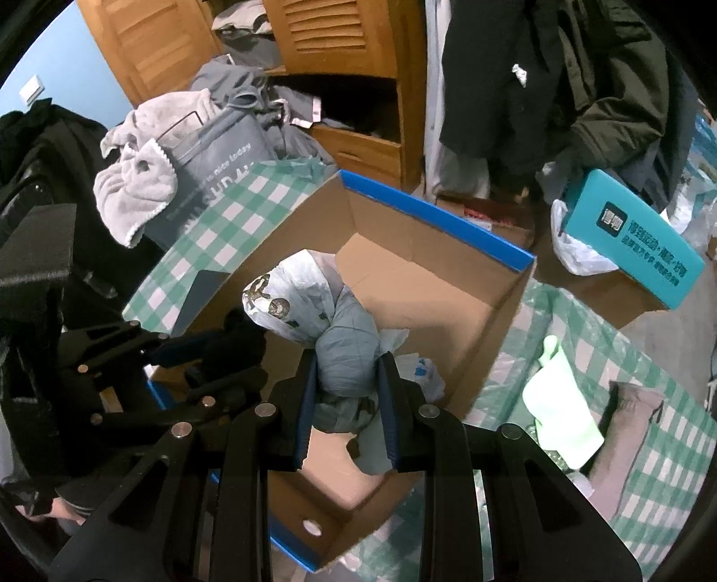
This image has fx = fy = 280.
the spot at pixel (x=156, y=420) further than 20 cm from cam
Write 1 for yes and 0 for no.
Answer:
0
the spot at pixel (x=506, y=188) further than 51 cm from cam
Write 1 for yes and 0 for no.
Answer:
1
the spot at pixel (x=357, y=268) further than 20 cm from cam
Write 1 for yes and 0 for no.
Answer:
1
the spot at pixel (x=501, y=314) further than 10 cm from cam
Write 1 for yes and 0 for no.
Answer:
1
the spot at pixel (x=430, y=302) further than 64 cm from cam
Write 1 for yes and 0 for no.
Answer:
0
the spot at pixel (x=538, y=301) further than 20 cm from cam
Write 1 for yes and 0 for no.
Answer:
1
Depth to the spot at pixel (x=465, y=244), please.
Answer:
24.3 cm
